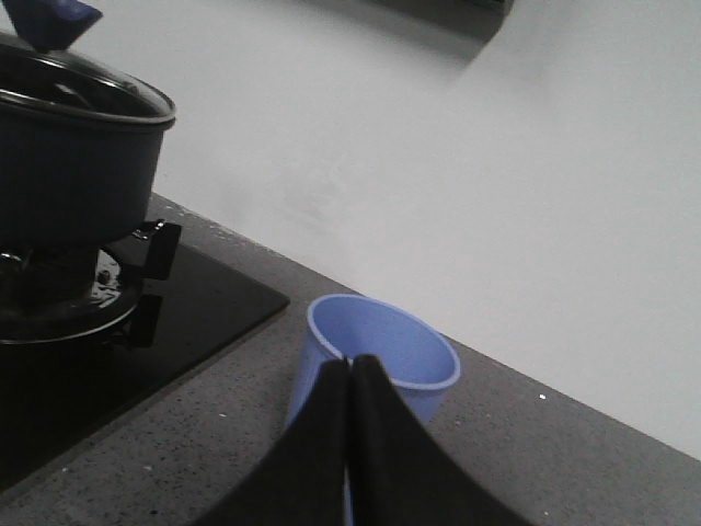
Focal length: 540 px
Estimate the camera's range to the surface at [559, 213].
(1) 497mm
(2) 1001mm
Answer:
1
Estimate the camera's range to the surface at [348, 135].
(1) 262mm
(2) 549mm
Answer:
2
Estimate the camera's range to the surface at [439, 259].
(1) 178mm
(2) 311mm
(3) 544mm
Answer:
3
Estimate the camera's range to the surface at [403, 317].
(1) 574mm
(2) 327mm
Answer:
2
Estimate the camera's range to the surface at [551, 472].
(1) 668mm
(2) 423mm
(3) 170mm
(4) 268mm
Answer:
2
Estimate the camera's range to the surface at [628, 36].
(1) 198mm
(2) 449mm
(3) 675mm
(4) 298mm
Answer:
2
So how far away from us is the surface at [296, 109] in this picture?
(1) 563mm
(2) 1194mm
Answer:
1
